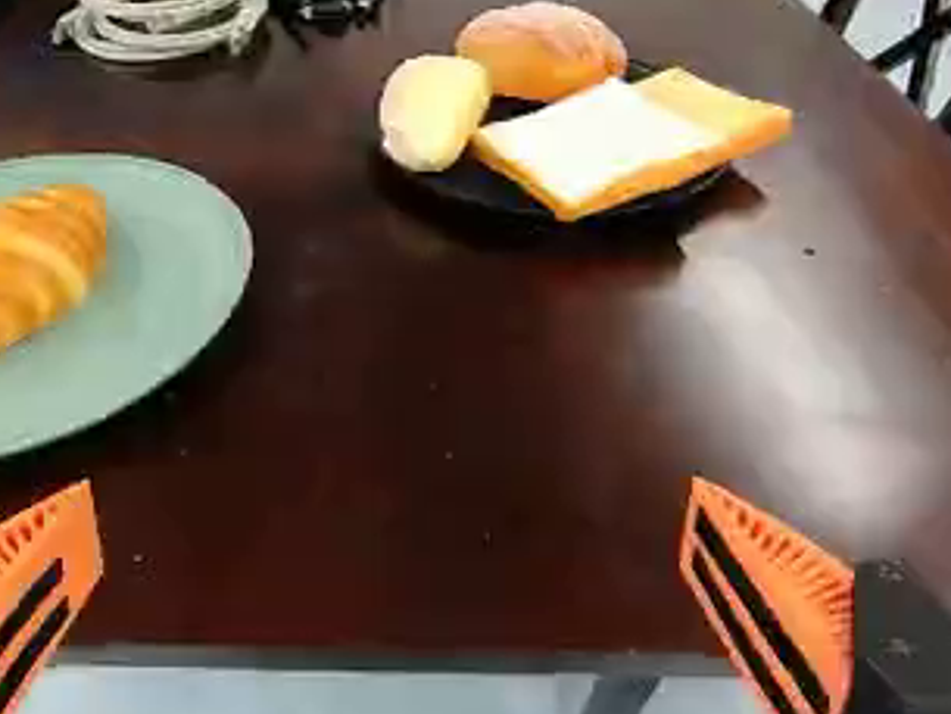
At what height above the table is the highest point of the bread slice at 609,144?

4.9 centimeters

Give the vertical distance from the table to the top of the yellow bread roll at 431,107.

5.7 centimeters

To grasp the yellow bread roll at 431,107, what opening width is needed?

6.9 centimeters

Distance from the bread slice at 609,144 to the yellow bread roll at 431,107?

11.3 centimeters

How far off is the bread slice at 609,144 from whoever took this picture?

45.3 centimeters

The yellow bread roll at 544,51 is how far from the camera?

51.6 centimeters

